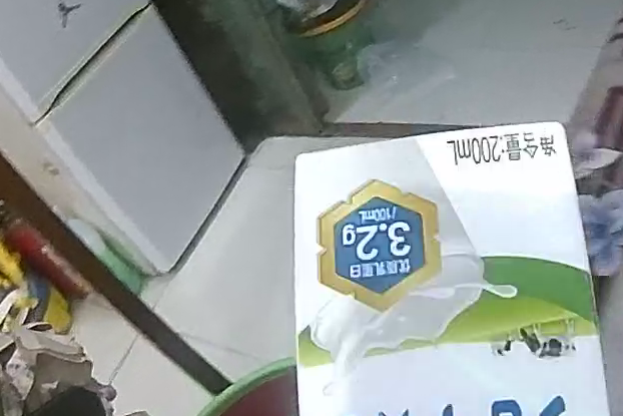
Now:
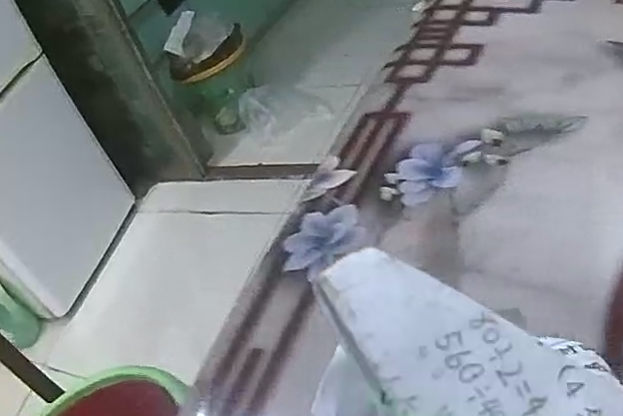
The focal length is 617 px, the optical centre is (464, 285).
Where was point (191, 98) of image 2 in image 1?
[307, 52]
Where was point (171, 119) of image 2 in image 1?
[289, 73]
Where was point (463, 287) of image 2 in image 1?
out of view
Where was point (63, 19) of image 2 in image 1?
out of view
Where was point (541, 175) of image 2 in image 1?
out of view
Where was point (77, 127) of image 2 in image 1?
[188, 79]
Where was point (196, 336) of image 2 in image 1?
hidden
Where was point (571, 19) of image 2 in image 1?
out of view
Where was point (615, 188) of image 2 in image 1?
out of view
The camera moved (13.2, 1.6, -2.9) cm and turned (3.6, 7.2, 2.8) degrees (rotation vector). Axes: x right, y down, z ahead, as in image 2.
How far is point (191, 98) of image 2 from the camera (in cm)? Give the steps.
Same point in image 1: (307, 52)
Lens distortion: too large to triangulate
Depth ≈ 177.1 cm
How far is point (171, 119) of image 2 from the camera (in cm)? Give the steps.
Same point in image 1: (289, 73)
Lens distortion: too large to triangulate
Depth ≈ 164.3 cm
